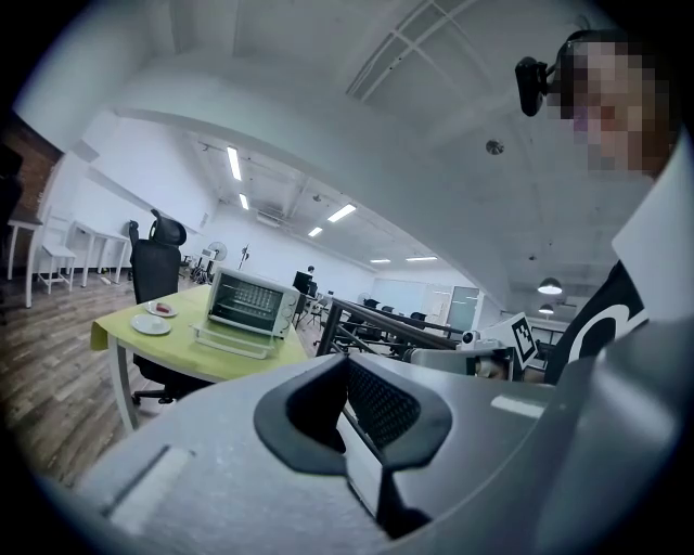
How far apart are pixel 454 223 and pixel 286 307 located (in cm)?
252.3

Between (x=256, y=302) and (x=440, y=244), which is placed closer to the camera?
(x=256, y=302)

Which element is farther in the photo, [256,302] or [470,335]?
[256,302]

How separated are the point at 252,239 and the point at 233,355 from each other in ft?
18.520

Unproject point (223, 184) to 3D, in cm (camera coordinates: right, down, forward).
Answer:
(-383.6, -284.3, 407.6)

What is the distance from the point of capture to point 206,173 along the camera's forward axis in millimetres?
3286

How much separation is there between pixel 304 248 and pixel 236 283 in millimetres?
5052

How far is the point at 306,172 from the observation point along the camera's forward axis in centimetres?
154.9

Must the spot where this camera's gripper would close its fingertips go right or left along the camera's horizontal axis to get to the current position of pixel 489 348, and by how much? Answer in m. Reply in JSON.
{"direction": "right", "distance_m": 0.174}

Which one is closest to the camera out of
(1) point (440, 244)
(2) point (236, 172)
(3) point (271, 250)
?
(1) point (440, 244)

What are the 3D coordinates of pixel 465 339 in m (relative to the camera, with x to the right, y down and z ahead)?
(0.189, 0.103, 0.213)

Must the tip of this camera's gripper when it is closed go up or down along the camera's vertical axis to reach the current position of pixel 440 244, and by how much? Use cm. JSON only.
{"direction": "up", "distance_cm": 52.2}

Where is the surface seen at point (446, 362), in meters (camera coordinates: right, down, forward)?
(0.106, 0.093, 0.145)

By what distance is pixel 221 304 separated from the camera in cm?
70.4

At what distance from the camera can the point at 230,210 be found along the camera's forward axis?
4.943 meters

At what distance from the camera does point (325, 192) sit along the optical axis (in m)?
4.112

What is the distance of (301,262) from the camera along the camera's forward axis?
18.132ft

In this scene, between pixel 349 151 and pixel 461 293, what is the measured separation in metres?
5.190

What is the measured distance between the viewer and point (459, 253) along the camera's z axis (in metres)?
2.486

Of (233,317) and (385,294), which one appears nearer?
(233,317)

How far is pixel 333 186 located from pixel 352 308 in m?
1.334

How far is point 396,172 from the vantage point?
5.254 feet

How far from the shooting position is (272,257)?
207.79 inches

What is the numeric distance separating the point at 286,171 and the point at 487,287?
225.93 inches

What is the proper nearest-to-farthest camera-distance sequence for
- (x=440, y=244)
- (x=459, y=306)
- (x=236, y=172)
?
(x=440, y=244) < (x=236, y=172) < (x=459, y=306)

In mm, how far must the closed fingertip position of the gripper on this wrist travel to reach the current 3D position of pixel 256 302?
827

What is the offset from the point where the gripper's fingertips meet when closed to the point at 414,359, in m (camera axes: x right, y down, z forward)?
(0.065, 0.036, 0.044)
